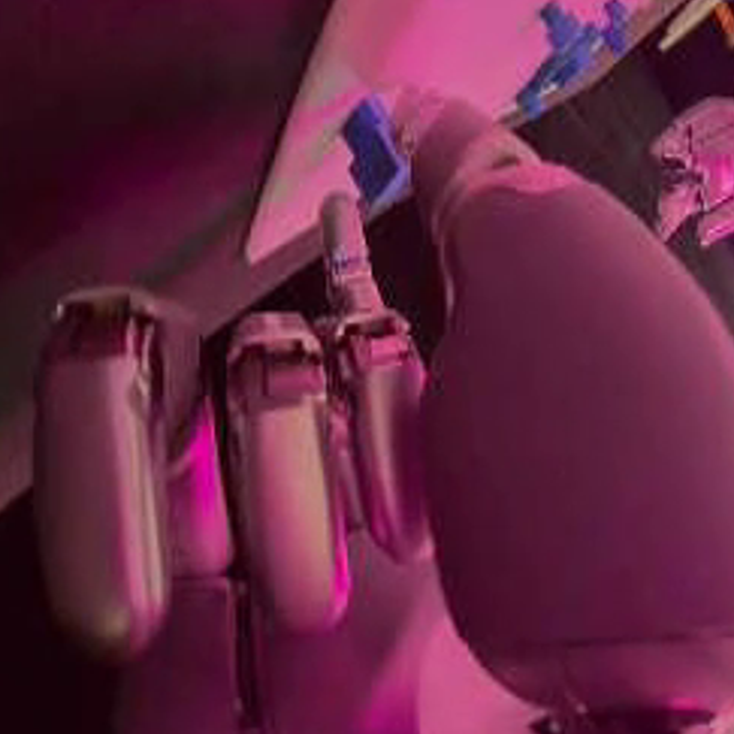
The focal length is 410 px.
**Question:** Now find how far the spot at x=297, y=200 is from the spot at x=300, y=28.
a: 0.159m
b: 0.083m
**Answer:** b

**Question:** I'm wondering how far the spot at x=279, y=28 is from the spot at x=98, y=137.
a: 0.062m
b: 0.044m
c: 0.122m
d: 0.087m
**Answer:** b

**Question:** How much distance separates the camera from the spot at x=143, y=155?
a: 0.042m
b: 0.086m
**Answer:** b

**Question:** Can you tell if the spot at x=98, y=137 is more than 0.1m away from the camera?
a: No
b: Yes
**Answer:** a

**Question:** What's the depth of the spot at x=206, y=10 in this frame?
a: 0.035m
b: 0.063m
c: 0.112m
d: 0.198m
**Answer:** b

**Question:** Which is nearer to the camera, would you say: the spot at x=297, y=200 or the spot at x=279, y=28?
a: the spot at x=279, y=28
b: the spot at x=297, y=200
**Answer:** a

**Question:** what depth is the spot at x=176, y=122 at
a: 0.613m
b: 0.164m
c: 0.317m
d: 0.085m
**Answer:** d

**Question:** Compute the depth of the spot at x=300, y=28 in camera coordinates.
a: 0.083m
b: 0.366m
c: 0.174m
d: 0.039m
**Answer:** a

